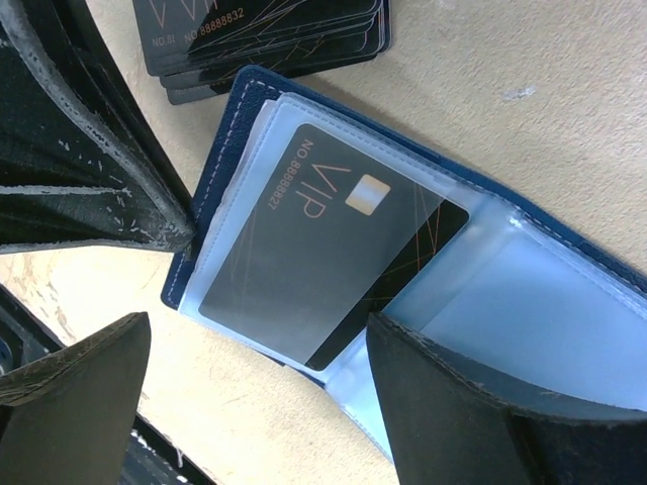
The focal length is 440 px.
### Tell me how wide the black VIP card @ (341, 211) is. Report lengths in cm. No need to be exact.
It measures about 4 cm.

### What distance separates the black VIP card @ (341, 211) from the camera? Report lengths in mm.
About 128 mm.

